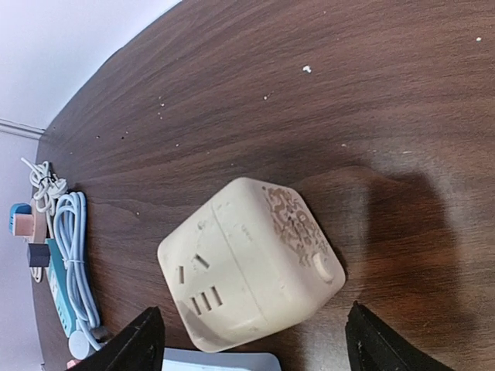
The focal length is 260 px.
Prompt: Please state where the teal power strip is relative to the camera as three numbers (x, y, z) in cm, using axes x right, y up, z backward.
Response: (-27.1, -12.3, -27.9)

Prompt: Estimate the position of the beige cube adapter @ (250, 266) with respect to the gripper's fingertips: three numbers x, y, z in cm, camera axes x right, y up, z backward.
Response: (-0.2, 2.8, 1.0)

